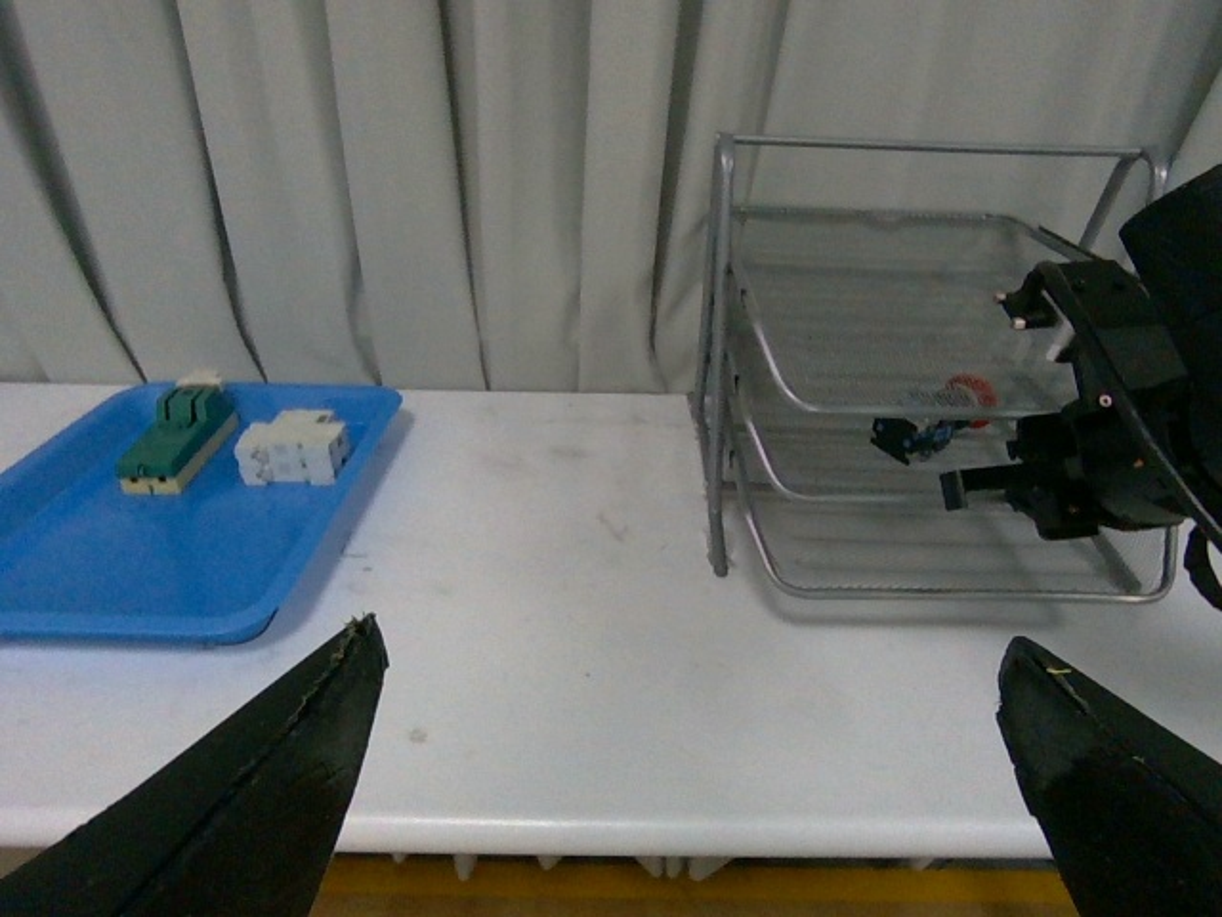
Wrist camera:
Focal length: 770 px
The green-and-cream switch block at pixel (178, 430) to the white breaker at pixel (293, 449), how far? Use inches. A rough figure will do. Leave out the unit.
4

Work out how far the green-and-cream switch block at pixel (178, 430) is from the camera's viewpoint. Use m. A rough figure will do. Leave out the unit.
0.63

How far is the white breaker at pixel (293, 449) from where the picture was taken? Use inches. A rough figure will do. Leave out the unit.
24

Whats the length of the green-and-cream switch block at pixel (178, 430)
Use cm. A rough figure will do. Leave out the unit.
12

